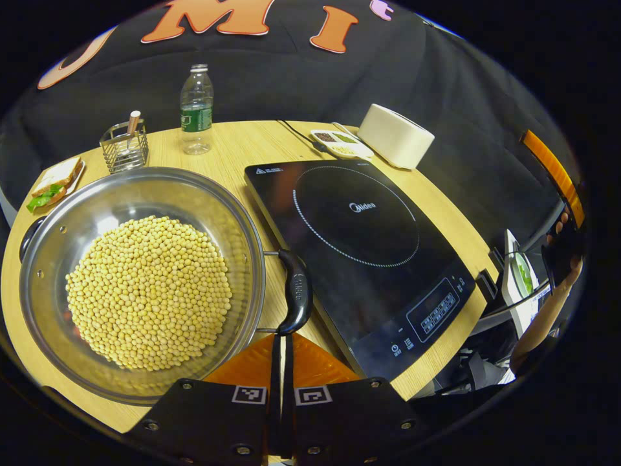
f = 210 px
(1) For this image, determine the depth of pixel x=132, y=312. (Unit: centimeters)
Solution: 13.6
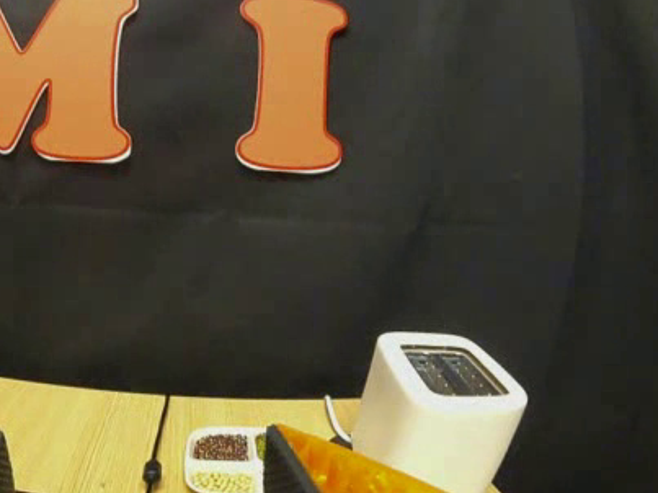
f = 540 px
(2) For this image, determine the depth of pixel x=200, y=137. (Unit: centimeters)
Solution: 66.9
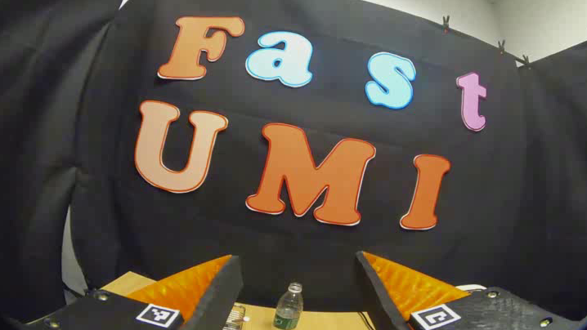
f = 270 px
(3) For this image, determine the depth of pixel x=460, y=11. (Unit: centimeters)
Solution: 175.7
